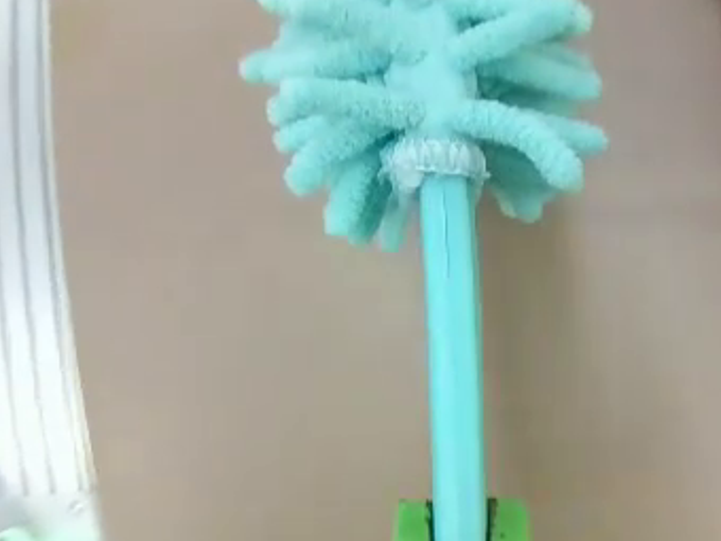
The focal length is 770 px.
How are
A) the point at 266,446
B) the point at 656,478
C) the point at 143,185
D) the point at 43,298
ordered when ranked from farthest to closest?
the point at 43,298 > the point at 143,185 > the point at 266,446 > the point at 656,478

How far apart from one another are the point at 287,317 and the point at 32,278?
0.31 meters

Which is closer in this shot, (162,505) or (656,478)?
(656,478)

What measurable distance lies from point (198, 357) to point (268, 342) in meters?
0.04

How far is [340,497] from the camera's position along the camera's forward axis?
400 mm

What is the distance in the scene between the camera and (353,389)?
0.41m

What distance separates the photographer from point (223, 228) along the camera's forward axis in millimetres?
430

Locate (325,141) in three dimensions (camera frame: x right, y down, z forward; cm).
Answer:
(-0.7, -2.4, 13.8)

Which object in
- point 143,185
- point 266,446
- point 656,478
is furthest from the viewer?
point 143,185

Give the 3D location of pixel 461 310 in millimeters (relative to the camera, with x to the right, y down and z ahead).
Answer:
(17, 7, 128)

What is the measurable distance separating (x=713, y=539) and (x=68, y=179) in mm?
432

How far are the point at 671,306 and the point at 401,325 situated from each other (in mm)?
142

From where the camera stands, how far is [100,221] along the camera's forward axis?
449 millimetres

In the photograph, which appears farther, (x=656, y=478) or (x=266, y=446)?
(x=266, y=446)

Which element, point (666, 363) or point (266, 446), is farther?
point (266, 446)

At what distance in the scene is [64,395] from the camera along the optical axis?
594mm

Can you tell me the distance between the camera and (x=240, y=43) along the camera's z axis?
0.44m

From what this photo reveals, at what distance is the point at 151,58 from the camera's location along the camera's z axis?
452mm

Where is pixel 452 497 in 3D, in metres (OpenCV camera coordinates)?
(0.016, 0.039, 0.125)

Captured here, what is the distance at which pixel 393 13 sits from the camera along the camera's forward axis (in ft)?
0.43

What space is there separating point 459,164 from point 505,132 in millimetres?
11

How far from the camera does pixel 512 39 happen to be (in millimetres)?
130

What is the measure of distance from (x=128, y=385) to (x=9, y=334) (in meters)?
0.25
